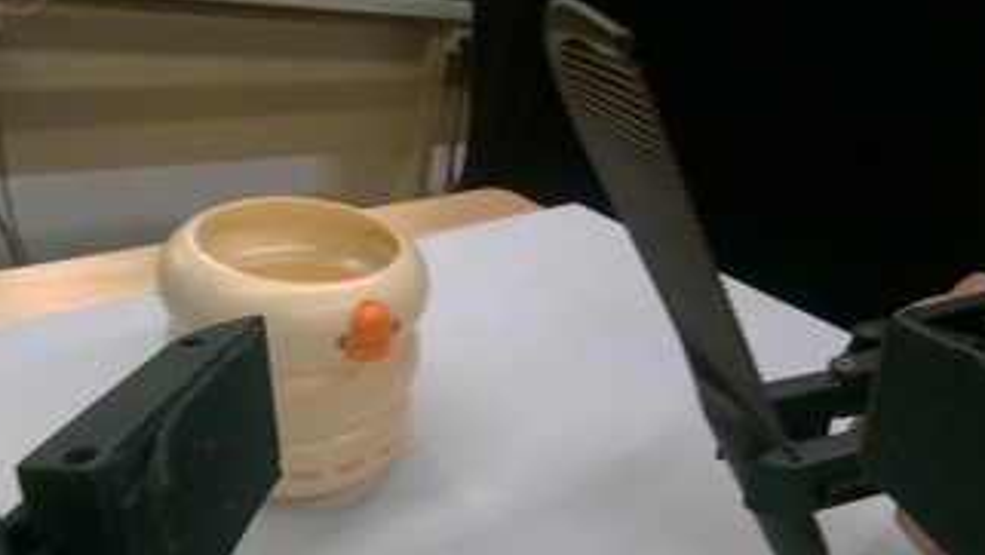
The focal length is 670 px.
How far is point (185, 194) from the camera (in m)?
2.121
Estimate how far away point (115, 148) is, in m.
1.391
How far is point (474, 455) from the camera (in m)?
0.319
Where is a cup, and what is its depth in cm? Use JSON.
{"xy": [296, 338], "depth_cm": 22.8}
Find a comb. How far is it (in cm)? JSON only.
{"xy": [648, 228], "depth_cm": 15.7}
